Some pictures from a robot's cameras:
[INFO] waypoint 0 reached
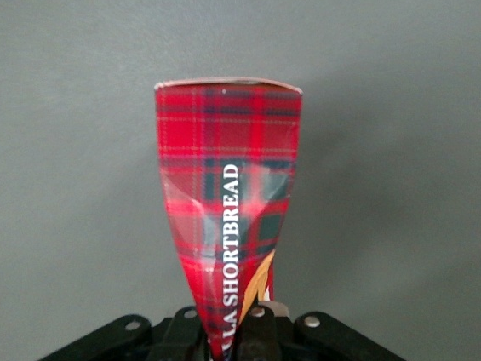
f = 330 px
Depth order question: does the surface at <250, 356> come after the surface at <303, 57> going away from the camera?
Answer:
no
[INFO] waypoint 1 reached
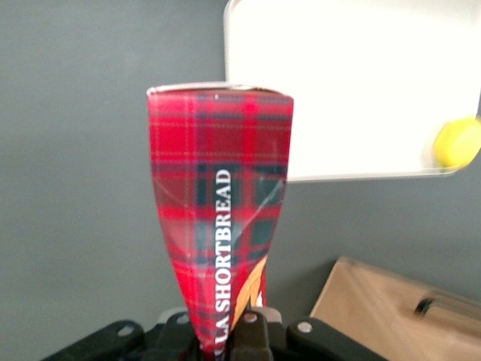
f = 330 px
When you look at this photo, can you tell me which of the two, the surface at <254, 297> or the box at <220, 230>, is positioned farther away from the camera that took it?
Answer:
The surface at <254, 297>, it's more distant.
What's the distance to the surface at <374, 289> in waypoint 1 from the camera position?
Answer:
Maybe 489 mm.
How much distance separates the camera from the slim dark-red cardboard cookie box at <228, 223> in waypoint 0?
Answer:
The depth is 99 mm.
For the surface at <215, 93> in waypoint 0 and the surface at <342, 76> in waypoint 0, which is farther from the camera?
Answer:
The surface at <342, 76> in waypoint 0, by depth.
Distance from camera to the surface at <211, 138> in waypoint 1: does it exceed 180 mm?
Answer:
no
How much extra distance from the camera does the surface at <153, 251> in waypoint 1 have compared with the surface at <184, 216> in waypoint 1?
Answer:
by 437 mm
